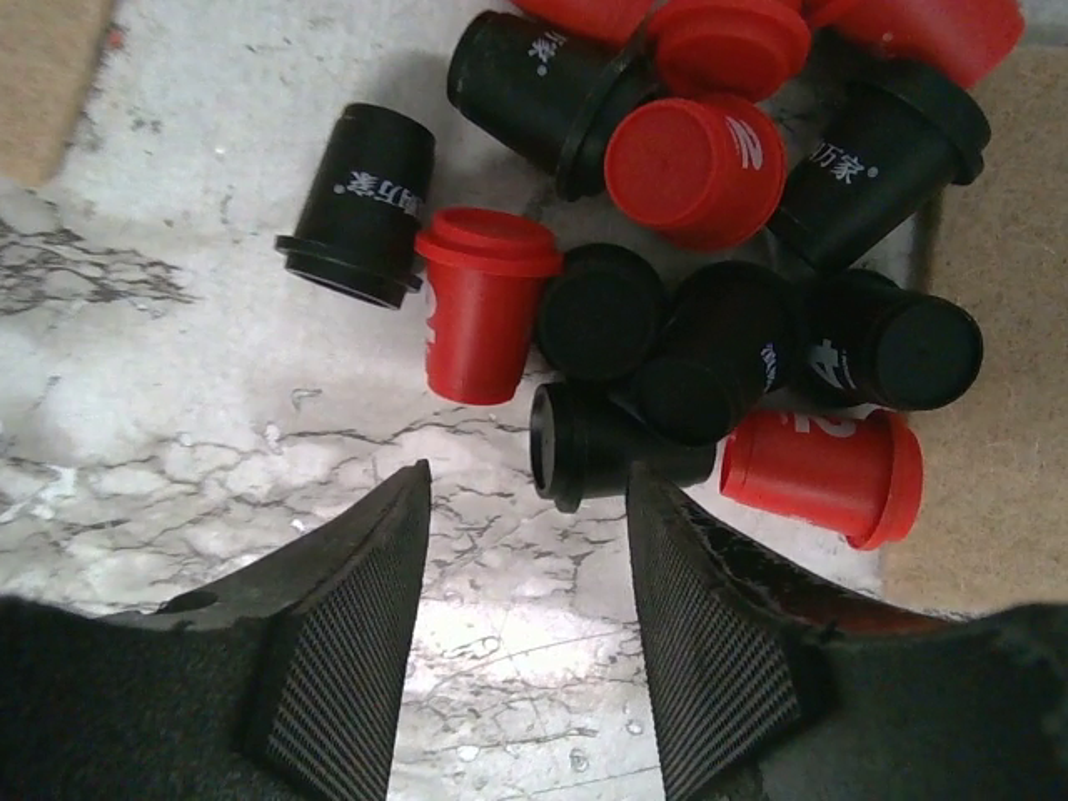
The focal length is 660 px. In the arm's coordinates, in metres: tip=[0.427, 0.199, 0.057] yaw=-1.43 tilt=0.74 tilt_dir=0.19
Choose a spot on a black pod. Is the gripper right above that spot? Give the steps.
Black pod: pixel (351, 246)
Where the gripper would land: (523, 453)
Error right in the picture ≈ -0.037 m
Error up in the picture ≈ 0.054 m
Picture right, in the arm's axes = (cos(yaw), sin(yaw)) = (cos(-1.43), sin(-1.43)) = (0.140, -0.990)
Picture up, in the arm's axes = (-sin(yaw), cos(yaw)) = (0.990, 0.140)
Move = error right × picture right + error up × picture up = -0.037 × (0.140, -0.990) + 0.054 × (0.990, 0.140) = (0.048, 0.044) m
Goal = tip + move = (0.427, 0.199) + (0.048, 0.044) = (0.475, 0.243) m
Distance to move = √(0.048² + 0.044²) = 0.065 m
Lined up (within 0.02 m)? 0.065 ≥ 0.02, so no
